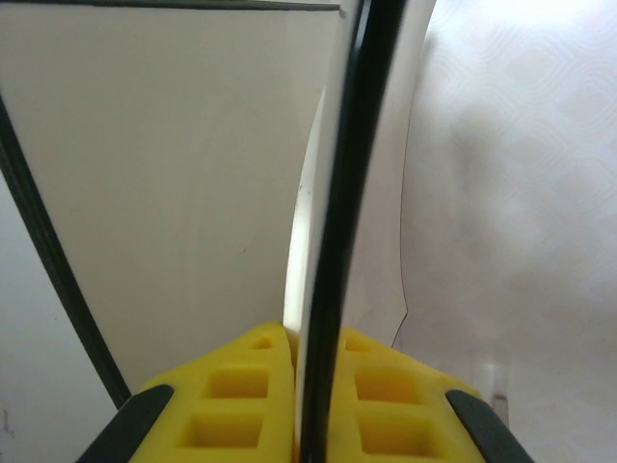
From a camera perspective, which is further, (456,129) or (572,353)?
(572,353)

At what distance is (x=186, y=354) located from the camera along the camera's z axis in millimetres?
121

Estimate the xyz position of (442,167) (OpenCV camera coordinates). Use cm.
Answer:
(12.2, -5.6, 33.9)

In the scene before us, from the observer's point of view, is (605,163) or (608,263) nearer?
(605,163)

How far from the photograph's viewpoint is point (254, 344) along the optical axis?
0.268 ft

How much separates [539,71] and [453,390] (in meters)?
0.300

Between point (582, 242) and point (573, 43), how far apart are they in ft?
0.517

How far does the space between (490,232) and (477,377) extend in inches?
7.09

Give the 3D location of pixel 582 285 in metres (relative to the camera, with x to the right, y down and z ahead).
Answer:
(0.243, 0.050, 0.330)

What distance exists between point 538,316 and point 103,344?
0.384 m

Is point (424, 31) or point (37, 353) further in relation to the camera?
point (424, 31)

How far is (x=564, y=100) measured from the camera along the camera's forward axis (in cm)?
28.0

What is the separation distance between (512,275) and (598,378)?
0.132m

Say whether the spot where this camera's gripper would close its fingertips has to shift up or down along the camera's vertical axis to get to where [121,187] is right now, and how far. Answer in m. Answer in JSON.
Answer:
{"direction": "up", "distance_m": 0.041}

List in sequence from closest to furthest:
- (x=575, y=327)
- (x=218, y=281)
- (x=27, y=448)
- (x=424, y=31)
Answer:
(x=27, y=448), (x=218, y=281), (x=424, y=31), (x=575, y=327)

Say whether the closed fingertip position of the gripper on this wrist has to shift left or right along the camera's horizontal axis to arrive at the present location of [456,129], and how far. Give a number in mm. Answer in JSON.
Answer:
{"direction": "right", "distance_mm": 127}

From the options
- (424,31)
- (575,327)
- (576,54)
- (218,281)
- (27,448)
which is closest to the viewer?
(27,448)

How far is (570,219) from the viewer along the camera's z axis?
12.29 inches

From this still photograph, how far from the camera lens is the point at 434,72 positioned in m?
0.310

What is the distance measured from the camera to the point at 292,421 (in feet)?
0.186

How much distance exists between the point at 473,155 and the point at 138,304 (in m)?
0.302

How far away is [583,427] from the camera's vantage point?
0.389 meters

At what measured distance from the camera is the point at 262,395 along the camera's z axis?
72 mm

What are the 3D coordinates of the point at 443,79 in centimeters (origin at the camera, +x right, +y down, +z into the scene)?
(11.3, -12.4, 30.9)

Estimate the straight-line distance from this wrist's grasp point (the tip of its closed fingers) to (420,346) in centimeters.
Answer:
37.8

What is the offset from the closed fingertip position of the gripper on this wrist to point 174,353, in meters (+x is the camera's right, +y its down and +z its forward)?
(-0.042, 0.009, 0.022)

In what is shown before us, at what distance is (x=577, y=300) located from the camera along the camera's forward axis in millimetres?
337
